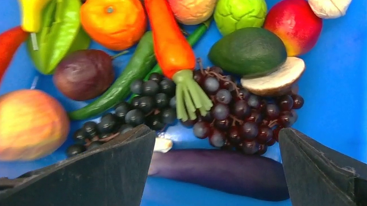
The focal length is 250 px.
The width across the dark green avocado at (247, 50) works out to 0.057 m.
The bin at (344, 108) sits 0.252 m from the camera.
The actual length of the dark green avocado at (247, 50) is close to 0.092 m.
